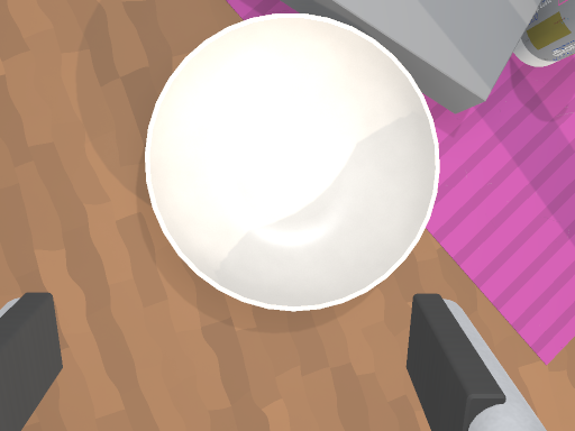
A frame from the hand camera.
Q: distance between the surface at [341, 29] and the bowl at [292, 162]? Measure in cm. 9.5 centimeters.
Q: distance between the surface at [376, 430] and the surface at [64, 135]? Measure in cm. 30.8 centimeters.
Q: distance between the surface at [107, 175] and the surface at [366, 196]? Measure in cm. 18.3 centimeters.
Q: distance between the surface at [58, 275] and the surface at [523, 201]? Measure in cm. 34.6 centimeters.
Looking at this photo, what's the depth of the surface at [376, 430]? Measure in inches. 15.2 inches.
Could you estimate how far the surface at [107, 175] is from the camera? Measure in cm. 36.0 centimeters.
